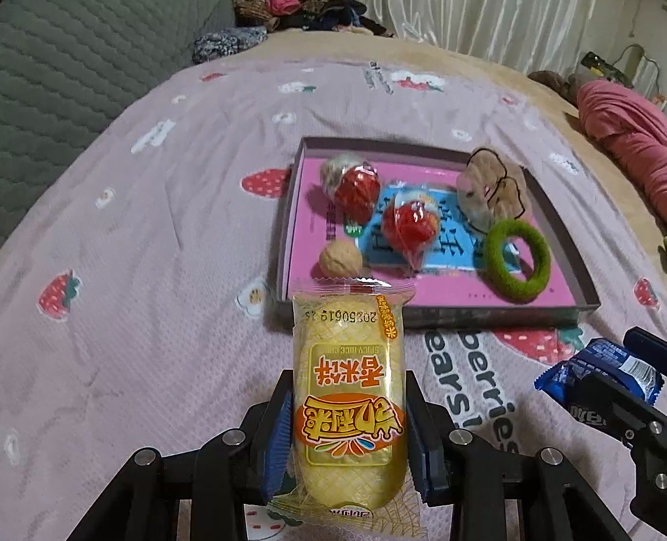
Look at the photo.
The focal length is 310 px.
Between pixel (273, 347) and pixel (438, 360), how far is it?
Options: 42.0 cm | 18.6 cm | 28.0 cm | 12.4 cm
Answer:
12.4 cm
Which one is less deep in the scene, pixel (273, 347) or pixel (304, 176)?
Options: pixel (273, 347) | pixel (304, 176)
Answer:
pixel (273, 347)
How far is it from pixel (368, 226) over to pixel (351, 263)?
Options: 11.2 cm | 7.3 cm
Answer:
7.3 cm
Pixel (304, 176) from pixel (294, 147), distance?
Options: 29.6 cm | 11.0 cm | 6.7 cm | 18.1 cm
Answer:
6.7 cm
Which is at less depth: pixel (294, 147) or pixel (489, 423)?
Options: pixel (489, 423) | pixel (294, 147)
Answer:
pixel (489, 423)
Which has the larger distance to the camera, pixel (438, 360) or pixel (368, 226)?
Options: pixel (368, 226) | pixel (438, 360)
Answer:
pixel (368, 226)
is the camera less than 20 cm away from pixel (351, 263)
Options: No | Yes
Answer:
No
